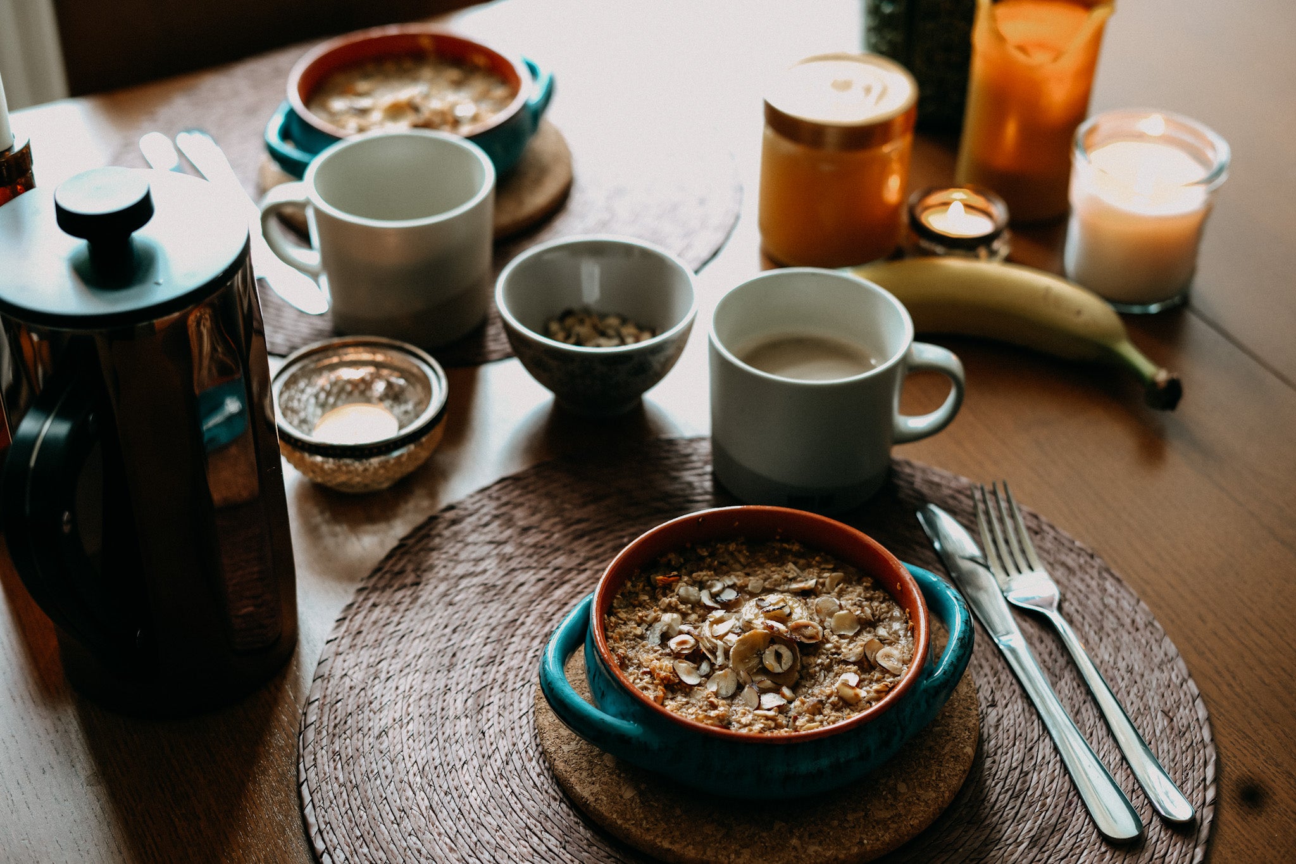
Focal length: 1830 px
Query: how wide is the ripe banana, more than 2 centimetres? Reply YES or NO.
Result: YES
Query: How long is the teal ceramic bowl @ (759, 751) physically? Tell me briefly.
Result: Roughly 16.4 centimetres.
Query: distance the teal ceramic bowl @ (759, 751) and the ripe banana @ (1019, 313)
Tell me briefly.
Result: 36.1 centimetres
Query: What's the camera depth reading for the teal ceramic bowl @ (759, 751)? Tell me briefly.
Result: About 68.9 centimetres.
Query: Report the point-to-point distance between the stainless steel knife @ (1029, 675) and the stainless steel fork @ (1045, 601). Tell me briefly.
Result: About 4.7 centimetres, straight-line.
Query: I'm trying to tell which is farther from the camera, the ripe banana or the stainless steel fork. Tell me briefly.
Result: It's the ripe banana.
